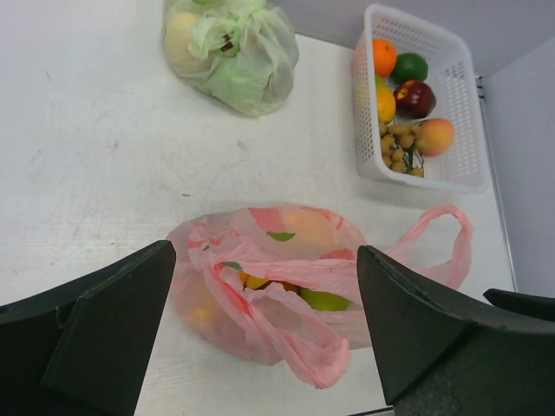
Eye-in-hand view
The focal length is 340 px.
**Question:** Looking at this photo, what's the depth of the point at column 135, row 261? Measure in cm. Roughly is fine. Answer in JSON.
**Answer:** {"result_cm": 12}

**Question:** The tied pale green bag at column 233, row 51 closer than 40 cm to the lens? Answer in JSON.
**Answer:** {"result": false}

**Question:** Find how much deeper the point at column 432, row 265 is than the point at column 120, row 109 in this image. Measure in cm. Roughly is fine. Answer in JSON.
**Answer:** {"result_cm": 16}

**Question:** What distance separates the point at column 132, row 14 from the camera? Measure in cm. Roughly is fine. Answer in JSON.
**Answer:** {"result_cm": 55}

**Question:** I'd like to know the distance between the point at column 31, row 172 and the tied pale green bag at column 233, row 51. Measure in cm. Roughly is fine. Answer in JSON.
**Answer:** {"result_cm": 33}

